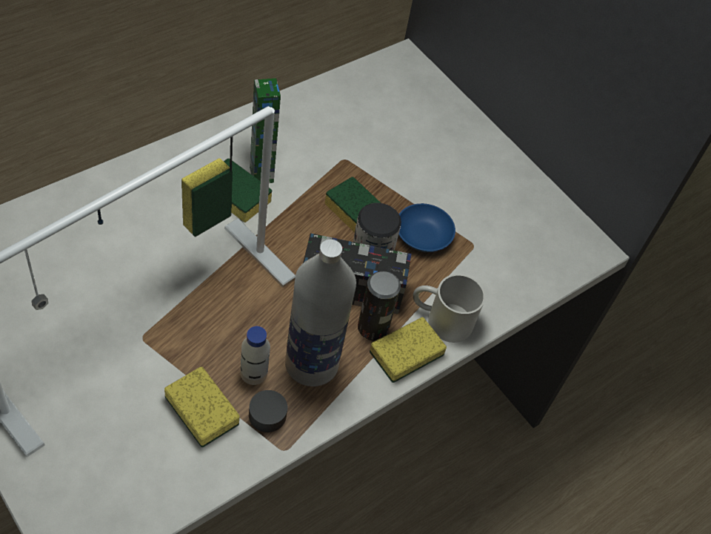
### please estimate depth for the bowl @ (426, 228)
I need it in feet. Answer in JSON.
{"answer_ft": 5.8}

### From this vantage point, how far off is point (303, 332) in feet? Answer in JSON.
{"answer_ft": 4.7}

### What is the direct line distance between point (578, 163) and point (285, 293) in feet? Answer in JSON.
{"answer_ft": 2.0}

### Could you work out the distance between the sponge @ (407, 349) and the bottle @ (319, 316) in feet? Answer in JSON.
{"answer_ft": 0.8}

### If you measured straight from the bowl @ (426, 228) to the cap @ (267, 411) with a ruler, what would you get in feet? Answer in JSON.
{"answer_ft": 1.6}

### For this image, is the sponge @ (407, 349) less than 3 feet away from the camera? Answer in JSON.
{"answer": false}

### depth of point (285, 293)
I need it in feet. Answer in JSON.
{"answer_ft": 5.4}

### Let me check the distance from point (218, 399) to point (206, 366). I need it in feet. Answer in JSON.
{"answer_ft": 0.3}

